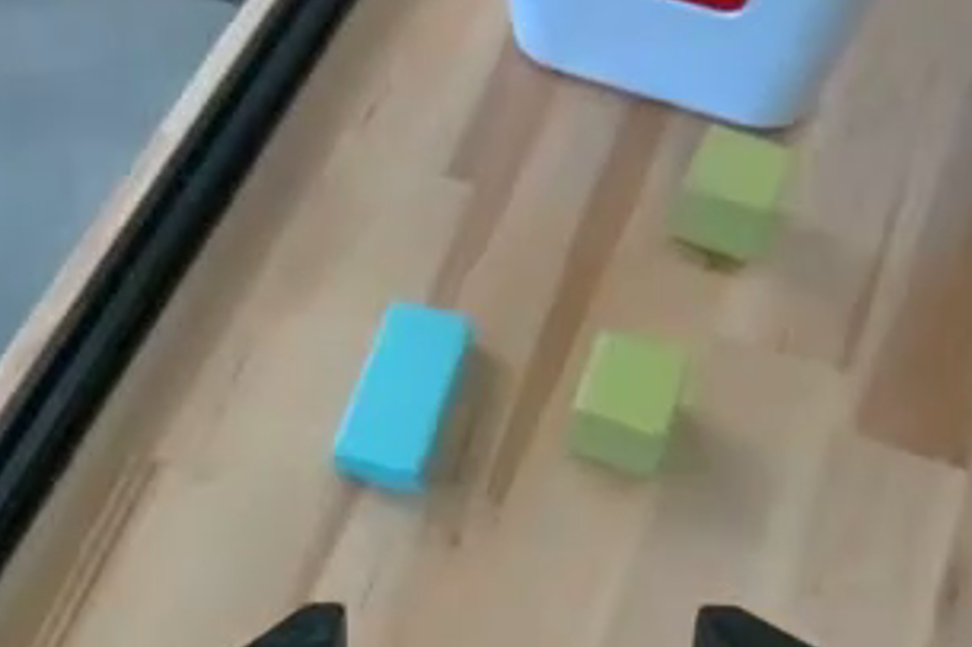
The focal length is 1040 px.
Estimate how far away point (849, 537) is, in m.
0.313
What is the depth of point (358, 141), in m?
0.387
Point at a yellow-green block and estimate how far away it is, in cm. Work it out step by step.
Position in the image: (632, 390)
Opposite edges: (609, 464), (646, 338)
Apparent size = √((646 − 609)² + (464 − 338)²) = 131 px
Real size ≈ 4.0 cm
Distance = focal length × real size ÷ apparent size = 1040 × 4.0 ÷ 131 = 31.8 cm
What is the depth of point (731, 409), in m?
0.333
